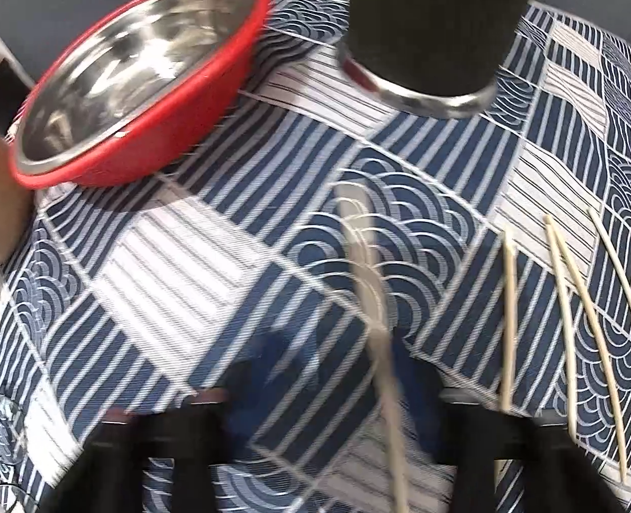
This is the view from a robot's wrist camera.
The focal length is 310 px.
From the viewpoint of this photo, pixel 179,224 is 149 mm away.
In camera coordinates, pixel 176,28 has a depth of 160 mm.
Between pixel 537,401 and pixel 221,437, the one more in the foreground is pixel 221,437.
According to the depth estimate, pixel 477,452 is 57 mm from the camera.
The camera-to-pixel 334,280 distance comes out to 136 mm.
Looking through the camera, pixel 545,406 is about 110 mm away.
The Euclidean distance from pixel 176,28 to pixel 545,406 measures 322 mm.
